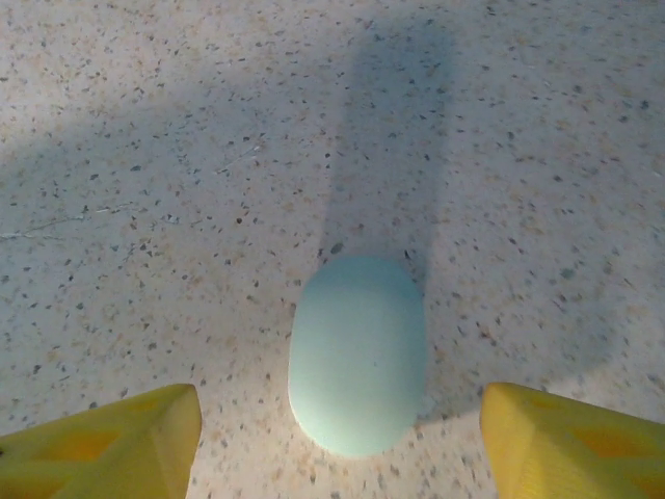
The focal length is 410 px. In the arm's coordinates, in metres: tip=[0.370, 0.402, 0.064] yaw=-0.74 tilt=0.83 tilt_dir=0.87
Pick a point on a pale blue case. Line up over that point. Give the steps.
Pale blue case: at (356, 353)
Spot straight below the gripper: (343, 405)
Gap right in the image ≈ 0.004 m
Gap up in the image ≈ 0.013 m
Image right, in the arm's axes = (cos(yaw), sin(yaw)) = (cos(-0.74), sin(-0.74)) = (0.738, -0.674)
Image up, in the arm's axes = (-sin(yaw), cos(yaw)) = (0.674, 0.738)
Move = gap right × image right + gap up × image up = 0.004 × (0.738, -0.674) + 0.013 × (0.674, 0.738) = (0.012, 0.007) m
Target = tip + move = (0.370, 0.402) + (0.012, 0.007) = (0.382, 0.409) m
Length of the move = √(0.012² + 0.007²) = 0.014 m
Lined up before the move (within 0.02 m)? 0.014 < 0.02, so yes
